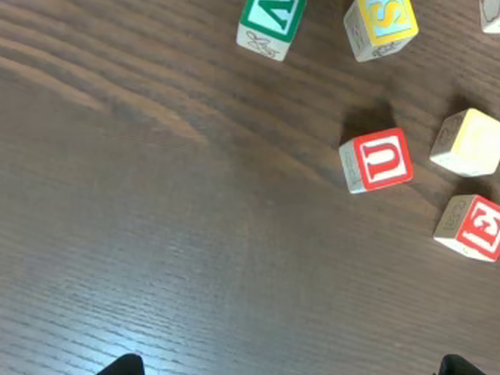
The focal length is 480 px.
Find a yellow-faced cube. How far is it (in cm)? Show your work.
Position in the image: (471, 140)
Edge pixels: (456, 173), (485, 115)
Size in the image = √((485 − 456)² + (173 − 115)²) = 65 px
True size ≈ 3.8 cm
Distance from the camera = focal length × true size ÷ size in the image = 480 × 3.8 ÷ 65 = 28.1 cm
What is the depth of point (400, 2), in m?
0.269
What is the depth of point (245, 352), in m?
0.285
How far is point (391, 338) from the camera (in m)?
0.298
